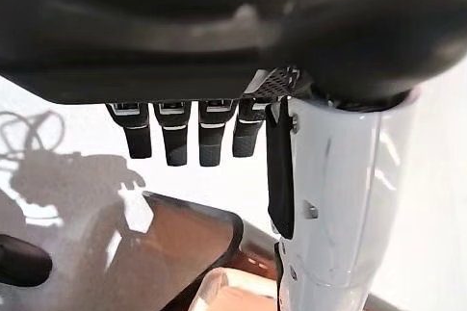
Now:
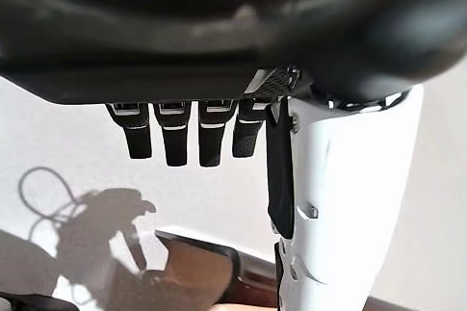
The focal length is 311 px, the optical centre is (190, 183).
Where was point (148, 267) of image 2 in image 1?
[130, 227]
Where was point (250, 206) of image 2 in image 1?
[244, 183]
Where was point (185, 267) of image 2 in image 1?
[169, 233]
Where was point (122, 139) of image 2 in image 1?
hidden
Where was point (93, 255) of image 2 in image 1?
[74, 205]
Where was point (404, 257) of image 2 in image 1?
[383, 259]
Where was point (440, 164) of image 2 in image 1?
[435, 174]
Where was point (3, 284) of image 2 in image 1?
out of view
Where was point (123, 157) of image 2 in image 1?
hidden
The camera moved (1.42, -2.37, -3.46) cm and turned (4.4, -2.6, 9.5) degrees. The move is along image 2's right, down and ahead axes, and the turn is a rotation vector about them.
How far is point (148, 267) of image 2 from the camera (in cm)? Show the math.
In image 1: (130, 227)
Lens distortion: small
With the camera's turn undone = (130, 227) rotated by (-4.4, 2.6, -9.5) degrees = (154, 259)
Shift in y = 259 - 267 = -8 px, too small to triangulate
Estimated depth ≈ 58.8 cm
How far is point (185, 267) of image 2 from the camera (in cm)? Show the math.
In image 1: (169, 233)
Lens distortion: small
With the camera's turn undone = (169, 233) rotated by (-4.4, 2.6, -9.5) degrees = (194, 259)
Shift in x = 194 - 185 = 9 px, too small to triangulate
Estimated depth ≈ 61.2 cm
